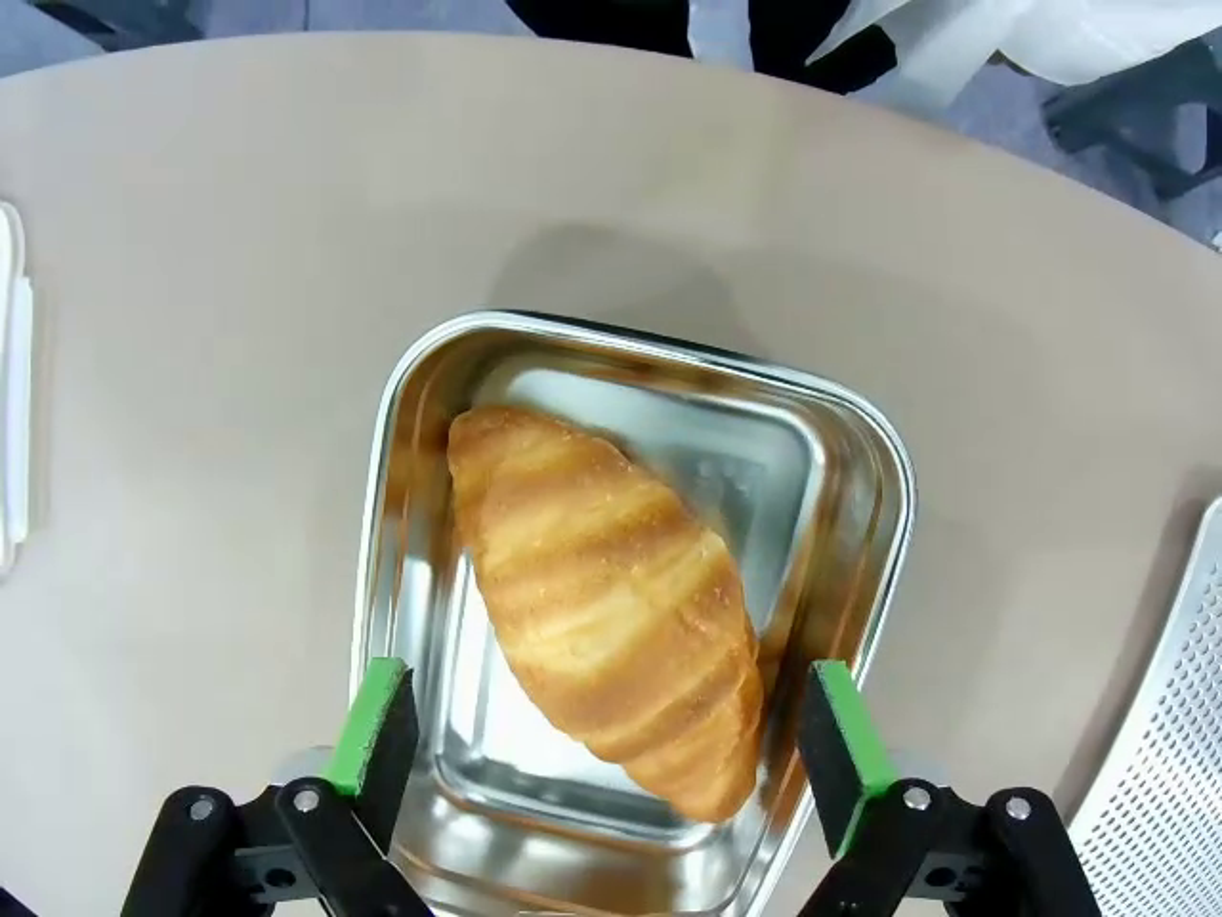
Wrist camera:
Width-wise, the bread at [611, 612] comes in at 6.7 centimeters.
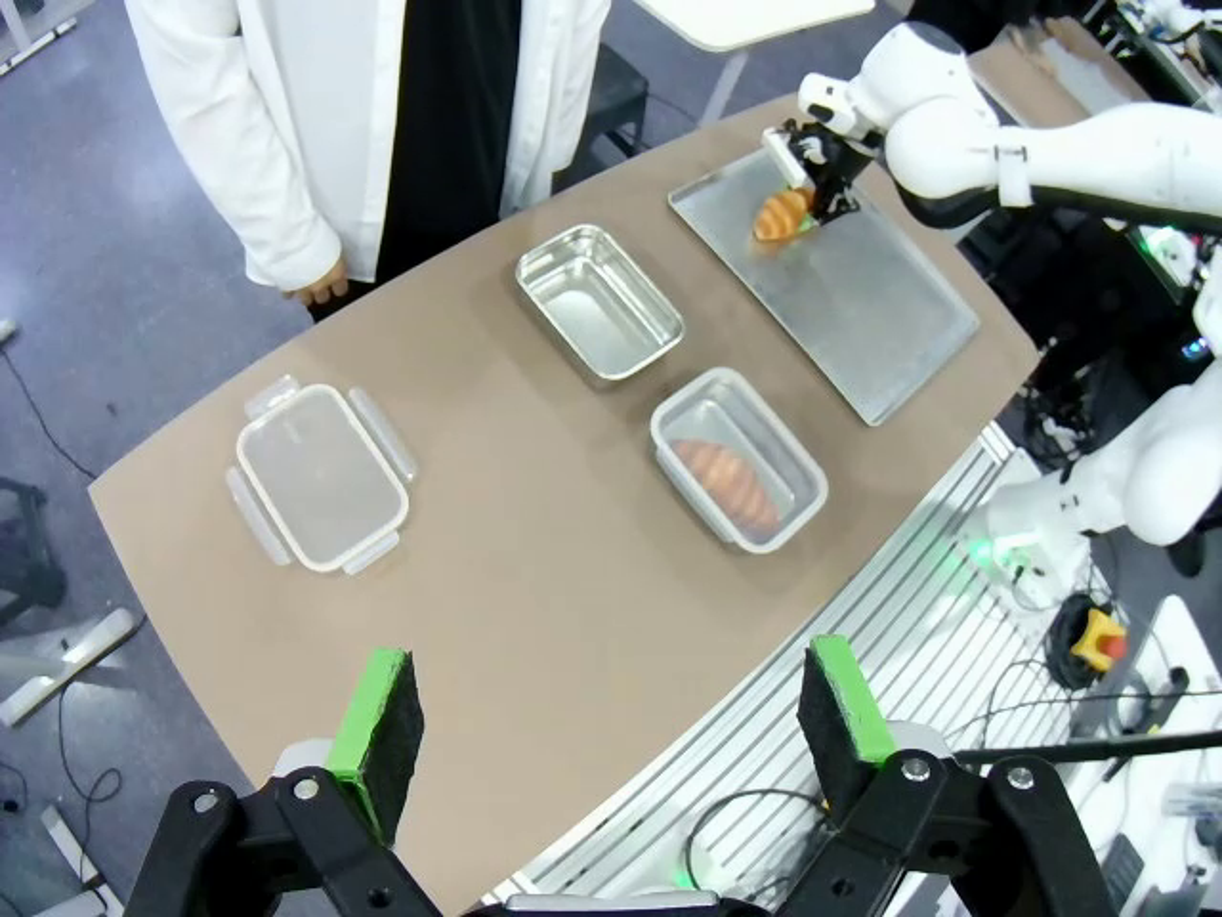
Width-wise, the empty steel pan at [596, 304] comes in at 12.5 centimeters.
